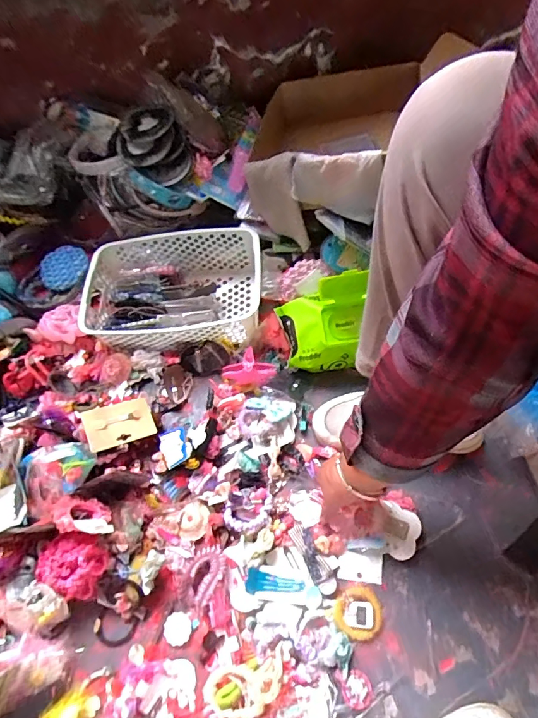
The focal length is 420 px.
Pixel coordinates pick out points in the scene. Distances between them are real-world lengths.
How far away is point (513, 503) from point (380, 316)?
338 millimetres

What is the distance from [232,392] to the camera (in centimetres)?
67.9

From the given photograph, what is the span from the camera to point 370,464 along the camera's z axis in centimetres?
42.1

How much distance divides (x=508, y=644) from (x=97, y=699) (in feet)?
1.600

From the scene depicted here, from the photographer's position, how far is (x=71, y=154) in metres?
0.839

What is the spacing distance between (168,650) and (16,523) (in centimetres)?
24.3

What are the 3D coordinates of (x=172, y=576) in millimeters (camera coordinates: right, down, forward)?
(-126, 283, 551)

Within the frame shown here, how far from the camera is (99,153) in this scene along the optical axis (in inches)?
34.03

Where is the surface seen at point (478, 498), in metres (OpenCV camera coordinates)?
(0.291, 0.195, 0.588)

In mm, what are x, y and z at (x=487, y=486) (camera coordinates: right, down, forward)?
(306, 179, 594)

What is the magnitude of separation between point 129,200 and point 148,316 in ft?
0.751

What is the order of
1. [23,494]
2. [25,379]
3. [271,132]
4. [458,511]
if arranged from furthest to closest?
[271,132] → [25,379] → [458,511] → [23,494]

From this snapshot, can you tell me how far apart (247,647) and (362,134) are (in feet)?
2.807

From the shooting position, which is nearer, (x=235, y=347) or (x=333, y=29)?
(x=235, y=347)

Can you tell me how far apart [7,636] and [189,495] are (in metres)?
0.268

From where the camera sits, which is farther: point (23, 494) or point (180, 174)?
point (180, 174)

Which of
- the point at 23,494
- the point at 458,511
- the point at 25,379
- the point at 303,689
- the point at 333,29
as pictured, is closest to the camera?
the point at 303,689

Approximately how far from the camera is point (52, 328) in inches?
28.79

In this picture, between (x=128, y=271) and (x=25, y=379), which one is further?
(x=128, y=271)

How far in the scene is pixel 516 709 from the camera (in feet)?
1.549

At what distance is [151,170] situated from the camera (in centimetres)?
72.3

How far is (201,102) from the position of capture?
82.3cm

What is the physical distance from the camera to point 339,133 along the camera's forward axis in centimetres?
81.1
